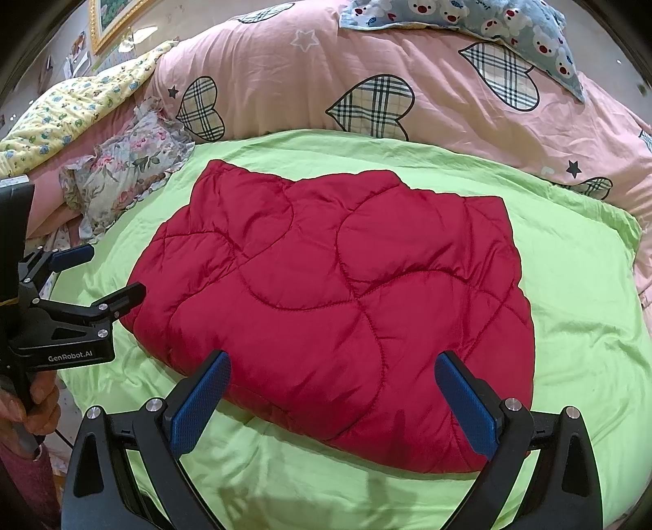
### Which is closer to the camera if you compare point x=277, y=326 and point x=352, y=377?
point x=352, y=377

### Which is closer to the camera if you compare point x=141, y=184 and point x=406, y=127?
point x=406, y=127

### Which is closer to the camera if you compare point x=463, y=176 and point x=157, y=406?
point x=157, y=406

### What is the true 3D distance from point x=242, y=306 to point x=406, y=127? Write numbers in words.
nineteen inches

